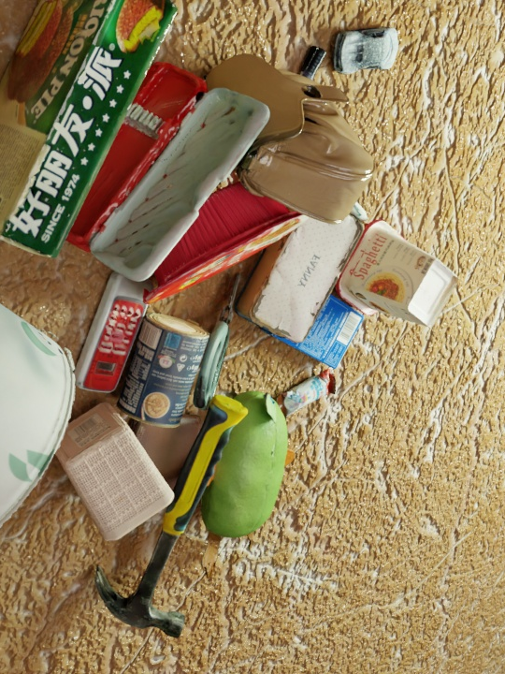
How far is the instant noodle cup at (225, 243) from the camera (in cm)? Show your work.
Edge pixels: (147, 302), (301, 214)
Actual size across the view ≈ 18.3 cm
Apparent size = √((301 - 147)² + (302 - 214)²) = 177 px
Focal length ≈ 860 px
Distance from the camera = focal length × actual size / apparent size = 860 × 18.3 / 177 = 88.9 cm
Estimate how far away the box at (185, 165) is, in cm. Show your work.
Edge pixels: (228, 89), (130, 279)
Actual size across the view ≈ 19.8 cm
Apparent size = √((228 - 130)² + (279 - 89)²) = 214 px
Distance from the camera = focal length × actual size / apparent size = 860 × 19.8 / 214 = 79.6 cm
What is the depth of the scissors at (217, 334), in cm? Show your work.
Edge pixels: (237, 274), (200, 408)
Actual size across the view ≈ 16.1 cm
Apparent size = √((237 - 200)² + (408 - 274)²) = 139 px
Distance from the camera = focal length × actual size / apparent size = 860 × 16.1 / 139 = 99.6 cm
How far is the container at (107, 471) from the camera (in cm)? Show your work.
Edge pixels: (74, 419), (143, 523)
Actual size across the view ≈ 13.6 cm
Apparent size = √((143 - 74)² + (523 - 419)²) = 125 px
Distance from the camera = focal length × actual size / apparent size = 860 × 13.6 / 125 = 93.6 cm
